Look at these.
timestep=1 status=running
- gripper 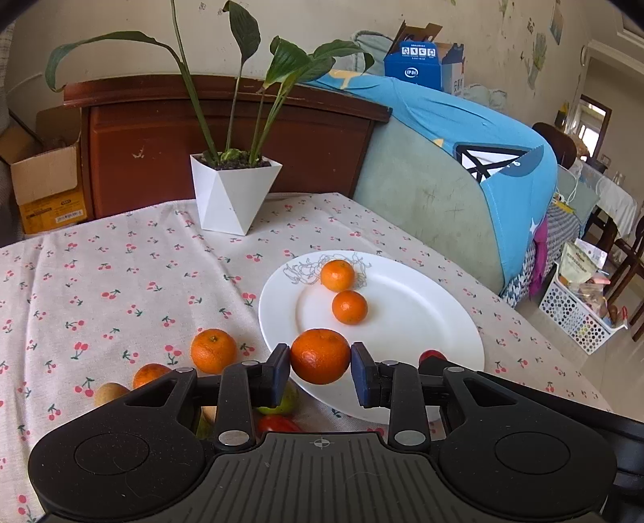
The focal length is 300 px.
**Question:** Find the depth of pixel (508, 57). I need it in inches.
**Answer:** approx. 41.8 inches

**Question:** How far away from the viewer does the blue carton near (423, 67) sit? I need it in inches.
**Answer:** approx. 19.2 inches

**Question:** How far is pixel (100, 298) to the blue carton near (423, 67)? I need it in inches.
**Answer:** approx. 26.4 inches

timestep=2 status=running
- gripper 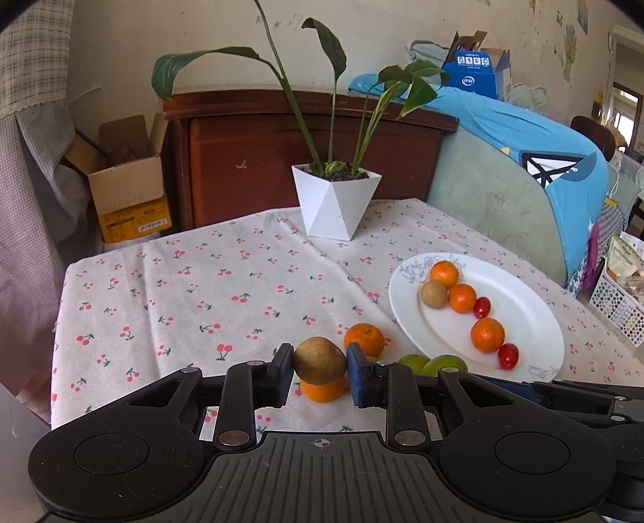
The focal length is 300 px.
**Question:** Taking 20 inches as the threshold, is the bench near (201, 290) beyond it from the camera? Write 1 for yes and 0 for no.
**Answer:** 0

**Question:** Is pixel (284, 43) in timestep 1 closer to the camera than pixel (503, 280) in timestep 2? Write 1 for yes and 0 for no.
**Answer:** 1

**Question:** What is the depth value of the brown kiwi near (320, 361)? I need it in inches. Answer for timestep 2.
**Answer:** approx. 5.5 inches

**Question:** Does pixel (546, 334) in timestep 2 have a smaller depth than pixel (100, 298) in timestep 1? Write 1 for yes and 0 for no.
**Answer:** 0

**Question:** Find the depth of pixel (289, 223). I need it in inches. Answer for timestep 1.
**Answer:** approx. 15.6 inches

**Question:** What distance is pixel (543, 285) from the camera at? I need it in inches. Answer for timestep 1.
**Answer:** approx. 41.0 inches

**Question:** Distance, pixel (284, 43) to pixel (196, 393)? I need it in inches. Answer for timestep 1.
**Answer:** approx. 7.5 inches

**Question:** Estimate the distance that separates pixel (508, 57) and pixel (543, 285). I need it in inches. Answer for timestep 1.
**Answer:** approx. 48.6 inches

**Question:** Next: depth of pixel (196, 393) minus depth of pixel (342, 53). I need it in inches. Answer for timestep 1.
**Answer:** approx. -7.0 inches

